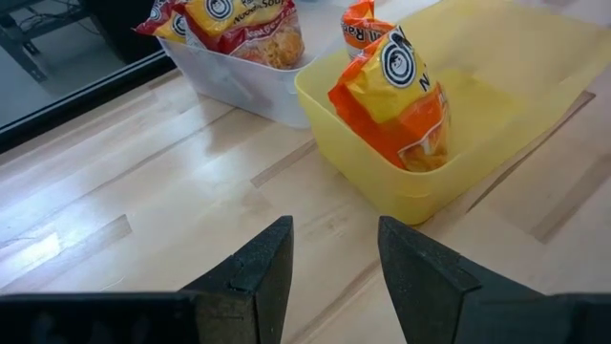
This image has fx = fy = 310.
how far forward along the approach axis is the red-and-yellow noodle packet at pixel (387, 98) relative to the finger tips
Tell me briefly.
Roughly 2.9 in.
Along the approach axis only, how far from the fingertips to the yellow tray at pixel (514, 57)? Tell me briefly.
About 7.6 in, forward only.
Which way should you move, and how far in each direction, so you point directly at the yellow tray? Tell me briefly.
That's 6.7 in to the right and 2.4 in up.
What lateral correction lines the TCP up with the red-and-yellow noodle packet at pixel (387, 98)? Tell me briefly.
1.3 in to the right, approximately.
